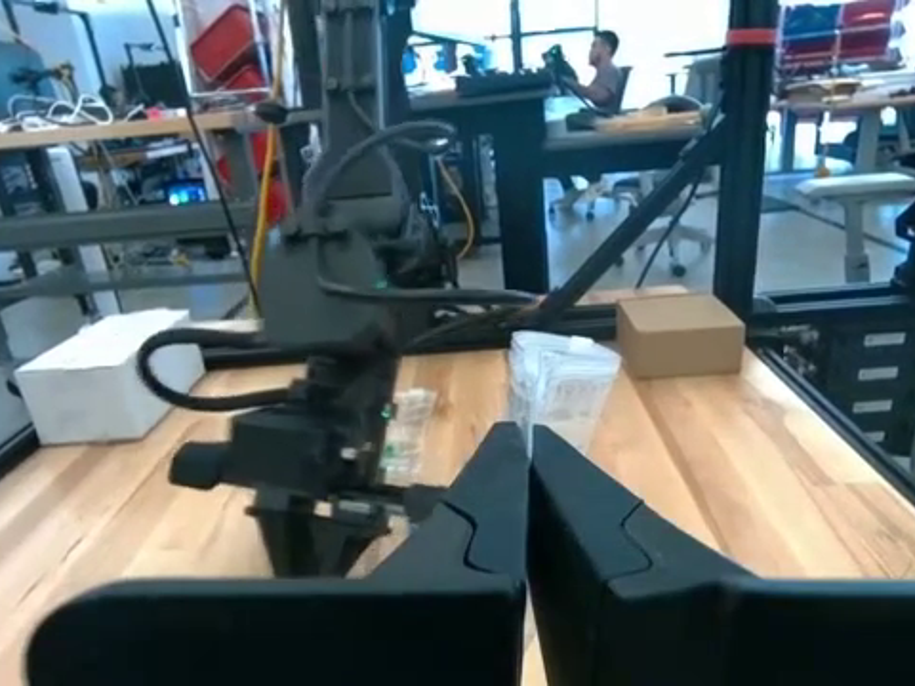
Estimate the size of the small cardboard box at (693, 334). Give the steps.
Real span ≈ 12.2 cm
Endpoints: (618, 339), (743, 331)
Span in pixels = √((743 − 618)² + (339 − 331)²) = 125 px
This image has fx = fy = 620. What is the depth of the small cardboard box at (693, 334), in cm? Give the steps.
Distance from the camera = focal length × real span / span in pixels = 620 × 12.2 / 125 = 60.5 cm
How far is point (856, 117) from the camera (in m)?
3.730
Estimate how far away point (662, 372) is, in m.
0.620
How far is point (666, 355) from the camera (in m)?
0.614
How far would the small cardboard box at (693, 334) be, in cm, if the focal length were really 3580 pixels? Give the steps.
Distance from the camera = focal length × real span / span in pixels = 3580 × 12.2 / 125 = 349.4 cm
